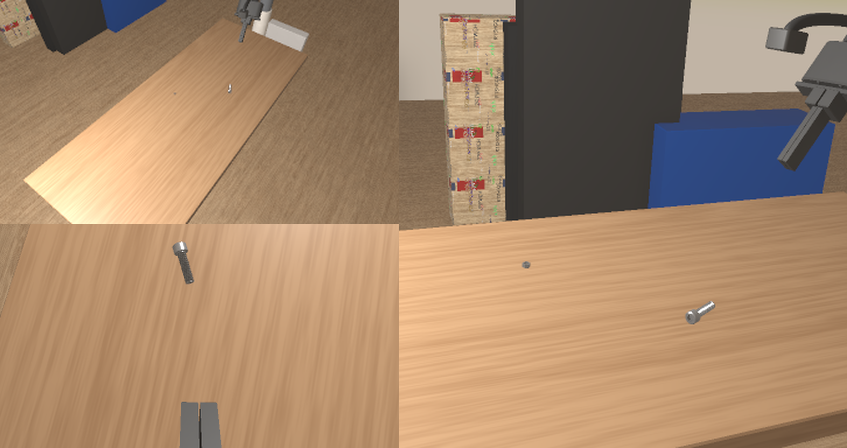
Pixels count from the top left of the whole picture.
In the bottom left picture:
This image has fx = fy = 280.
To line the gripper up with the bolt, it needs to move 11 millimetres left.
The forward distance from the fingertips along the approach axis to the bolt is 199 millimetres.
